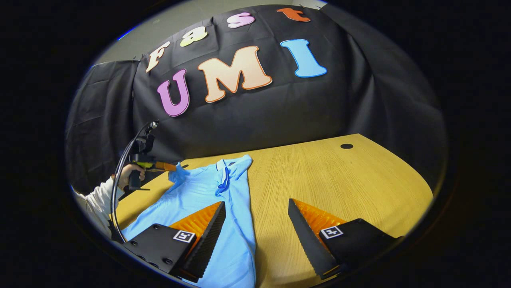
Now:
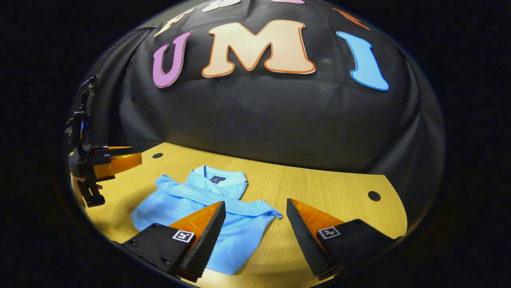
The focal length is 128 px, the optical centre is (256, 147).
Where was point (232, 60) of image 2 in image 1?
[222, 88]
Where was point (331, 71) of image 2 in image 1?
[282, 76]
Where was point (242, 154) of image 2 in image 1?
[246, 148]
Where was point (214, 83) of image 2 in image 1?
[215, 105]
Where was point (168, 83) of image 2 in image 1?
[181, 112]
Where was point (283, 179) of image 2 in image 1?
[276, 153]
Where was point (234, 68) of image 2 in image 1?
[225, 93]
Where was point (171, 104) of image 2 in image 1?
[187, 126]
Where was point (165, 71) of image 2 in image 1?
[175, 103]
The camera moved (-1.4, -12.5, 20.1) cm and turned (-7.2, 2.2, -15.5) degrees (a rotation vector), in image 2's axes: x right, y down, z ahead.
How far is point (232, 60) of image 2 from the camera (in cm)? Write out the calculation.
In image 1: (222, 88)
Lens distortion: too large to triangulate
Estimated depth: about 31.3 cm
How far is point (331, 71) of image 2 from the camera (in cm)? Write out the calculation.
In image 1: (282, 76)
Lens distortion: too large to triangulate
Estimated depth: about 26.0 cm
